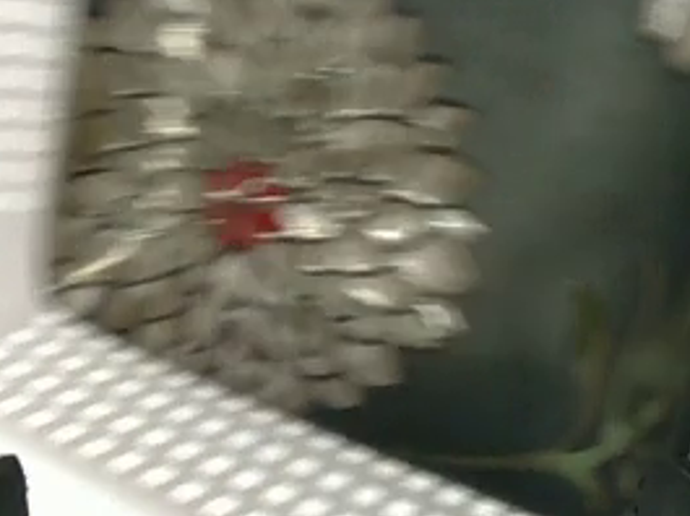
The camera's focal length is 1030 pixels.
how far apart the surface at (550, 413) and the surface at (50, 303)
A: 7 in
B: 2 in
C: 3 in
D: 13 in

A: 7 in

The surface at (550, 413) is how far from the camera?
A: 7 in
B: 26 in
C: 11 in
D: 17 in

C: 11 in

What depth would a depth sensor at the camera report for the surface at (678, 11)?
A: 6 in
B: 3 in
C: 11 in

C: 11 in

